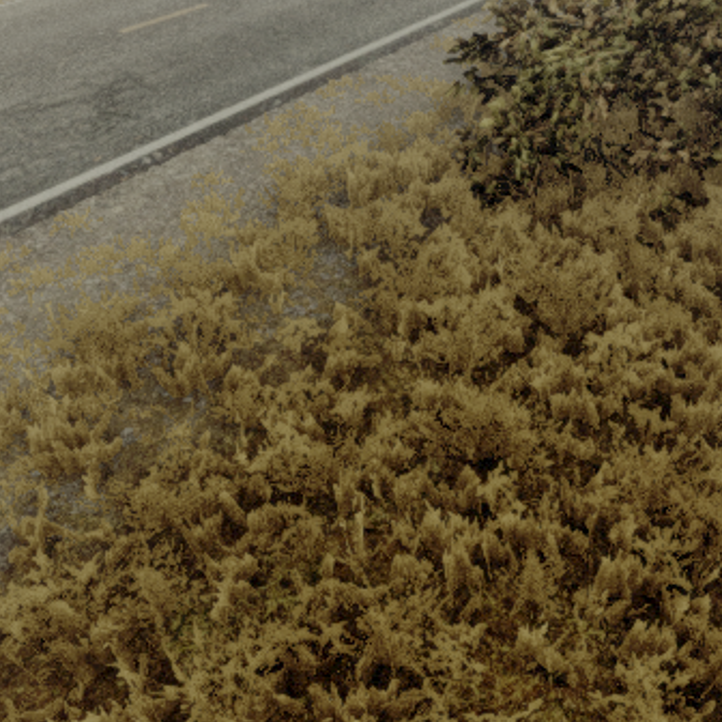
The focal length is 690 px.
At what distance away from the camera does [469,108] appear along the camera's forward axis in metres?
8.97

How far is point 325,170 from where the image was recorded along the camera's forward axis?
26.5 ft

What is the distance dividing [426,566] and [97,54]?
9574 mm

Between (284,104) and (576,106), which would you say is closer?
(576,106)

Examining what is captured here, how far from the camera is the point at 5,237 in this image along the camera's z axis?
7484 mm

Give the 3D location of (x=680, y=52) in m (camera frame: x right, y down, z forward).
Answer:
(3.06, -2.94, 5.91)

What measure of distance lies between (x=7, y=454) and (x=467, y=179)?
195 inches

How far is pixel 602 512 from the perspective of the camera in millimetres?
4714

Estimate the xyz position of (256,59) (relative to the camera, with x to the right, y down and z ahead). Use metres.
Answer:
(-1.58, -4.65, 10.19)

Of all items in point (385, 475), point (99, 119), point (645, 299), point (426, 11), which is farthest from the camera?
point (426, 11)

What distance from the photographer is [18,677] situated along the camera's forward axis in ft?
15.1

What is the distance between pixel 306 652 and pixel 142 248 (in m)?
4.51

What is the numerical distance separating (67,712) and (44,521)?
110 cm

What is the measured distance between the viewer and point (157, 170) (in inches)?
326

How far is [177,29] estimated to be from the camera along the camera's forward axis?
1118 cm

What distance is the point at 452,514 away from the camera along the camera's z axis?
4.70 m

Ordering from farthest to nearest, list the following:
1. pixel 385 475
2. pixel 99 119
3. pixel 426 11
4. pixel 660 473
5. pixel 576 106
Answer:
pixel 426 11
pixel 99 119
pixel 576 106
pixel 385 475
pixel 660 473

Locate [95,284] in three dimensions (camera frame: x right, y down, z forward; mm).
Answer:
(-2497, -782, 6876)

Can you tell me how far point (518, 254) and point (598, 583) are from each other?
10.5 ft

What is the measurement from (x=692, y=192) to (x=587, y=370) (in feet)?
11.7

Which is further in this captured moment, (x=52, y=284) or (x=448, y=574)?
(x=52, y=284)

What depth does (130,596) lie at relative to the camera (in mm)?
4439

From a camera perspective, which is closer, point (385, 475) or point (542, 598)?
point (542, 598)
